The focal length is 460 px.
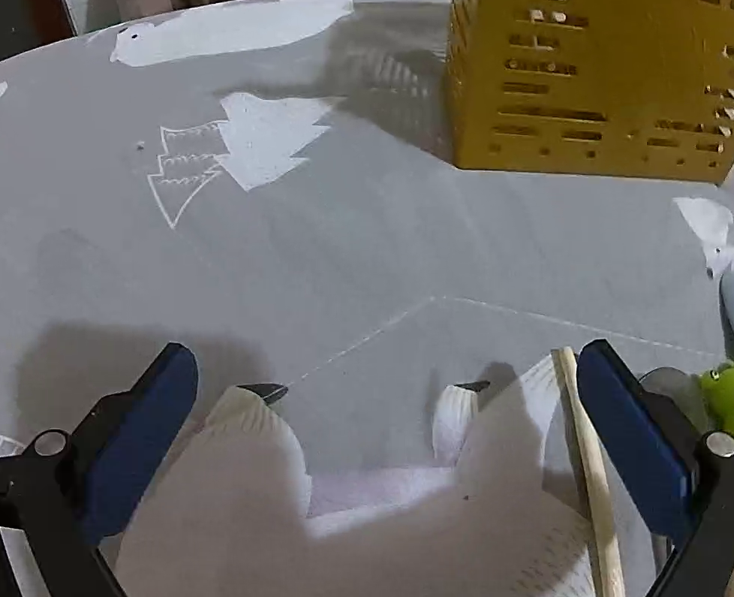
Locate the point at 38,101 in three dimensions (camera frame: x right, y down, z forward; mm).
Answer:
(-226, -120, 235)

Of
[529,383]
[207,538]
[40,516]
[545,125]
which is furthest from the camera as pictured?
[545,125]

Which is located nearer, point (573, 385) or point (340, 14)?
point (573, 385)

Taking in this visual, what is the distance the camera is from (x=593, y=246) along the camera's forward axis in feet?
0.55

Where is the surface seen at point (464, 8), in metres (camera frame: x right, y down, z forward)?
(0.039, -0.115, 0.157)

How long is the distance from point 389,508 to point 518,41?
15.9cm

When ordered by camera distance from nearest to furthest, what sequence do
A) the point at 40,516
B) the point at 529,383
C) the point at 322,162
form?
the point at 40,516, the point at 529,383, the point at 322,162

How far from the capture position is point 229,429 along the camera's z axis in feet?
0.45

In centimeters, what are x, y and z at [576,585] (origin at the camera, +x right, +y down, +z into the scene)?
(5.7, 8.6, 10.5)

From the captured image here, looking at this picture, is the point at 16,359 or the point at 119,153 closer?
the point at 16,359

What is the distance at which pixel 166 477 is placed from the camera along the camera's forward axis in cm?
12.7

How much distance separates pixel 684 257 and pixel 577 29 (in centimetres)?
10.4

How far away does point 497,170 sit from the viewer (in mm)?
193

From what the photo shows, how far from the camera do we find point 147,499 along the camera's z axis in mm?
123

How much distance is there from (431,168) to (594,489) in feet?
0.47

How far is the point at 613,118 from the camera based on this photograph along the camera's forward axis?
16.4 centimetres

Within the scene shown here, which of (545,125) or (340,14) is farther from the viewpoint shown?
(340,14)

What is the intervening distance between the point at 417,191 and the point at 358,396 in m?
0.09

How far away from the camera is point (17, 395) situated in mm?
136

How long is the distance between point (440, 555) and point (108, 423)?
0.09 meters

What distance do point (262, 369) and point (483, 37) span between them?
0.450 ft

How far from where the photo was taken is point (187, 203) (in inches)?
7.20

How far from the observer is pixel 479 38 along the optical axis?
14.2cm
